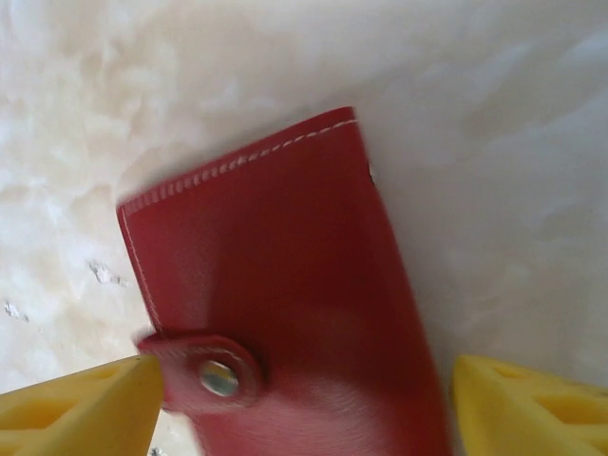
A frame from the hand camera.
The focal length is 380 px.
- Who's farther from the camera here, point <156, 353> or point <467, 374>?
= point <156, 353>
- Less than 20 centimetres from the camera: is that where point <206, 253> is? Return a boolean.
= True
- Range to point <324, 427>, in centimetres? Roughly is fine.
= 10
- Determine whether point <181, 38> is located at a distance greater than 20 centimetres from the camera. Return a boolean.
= False
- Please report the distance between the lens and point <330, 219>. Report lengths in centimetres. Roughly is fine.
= 9
